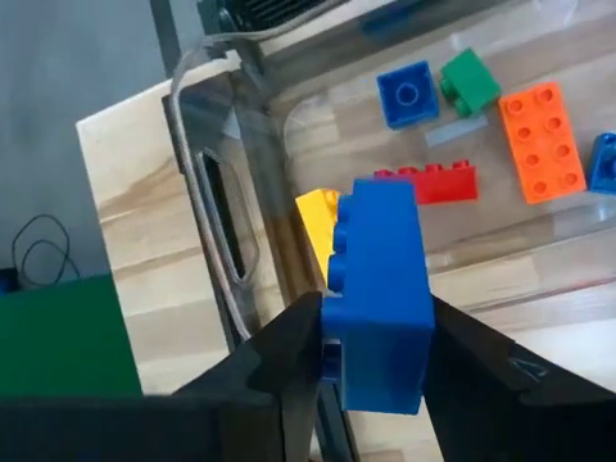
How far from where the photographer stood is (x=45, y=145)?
1558 millimetres

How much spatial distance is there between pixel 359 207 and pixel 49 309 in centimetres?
122.2

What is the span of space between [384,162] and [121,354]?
3.704ft

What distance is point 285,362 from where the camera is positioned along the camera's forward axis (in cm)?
6.8

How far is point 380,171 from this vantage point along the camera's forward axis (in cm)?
28.5

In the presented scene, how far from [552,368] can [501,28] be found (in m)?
0.26

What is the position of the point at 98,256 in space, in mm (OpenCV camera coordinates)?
(-741, 89, 1504)

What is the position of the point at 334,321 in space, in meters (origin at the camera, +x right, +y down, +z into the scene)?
(0.005, 0.018, 0.084)

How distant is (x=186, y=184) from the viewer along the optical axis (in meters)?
0.33

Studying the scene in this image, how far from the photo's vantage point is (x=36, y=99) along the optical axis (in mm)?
1558

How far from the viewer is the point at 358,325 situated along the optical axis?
8.3cm

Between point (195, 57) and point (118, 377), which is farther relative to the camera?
point (118, 377)

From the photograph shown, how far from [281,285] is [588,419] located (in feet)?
0.87

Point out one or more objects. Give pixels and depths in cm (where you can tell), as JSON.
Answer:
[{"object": "clear box", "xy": [236, 244]}, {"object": "blue block", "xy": [380, 298], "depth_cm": 8.7}]

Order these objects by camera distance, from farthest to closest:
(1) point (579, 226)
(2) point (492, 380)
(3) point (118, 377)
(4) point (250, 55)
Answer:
(3) point (118, 377), (4) point (250, 55), (1) point (579, 226), (2) point (492, 380)

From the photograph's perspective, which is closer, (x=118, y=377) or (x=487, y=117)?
(x=487, y=117)

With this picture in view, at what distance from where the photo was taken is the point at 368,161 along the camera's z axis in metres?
0.29

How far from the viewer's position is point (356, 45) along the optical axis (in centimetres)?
28.2
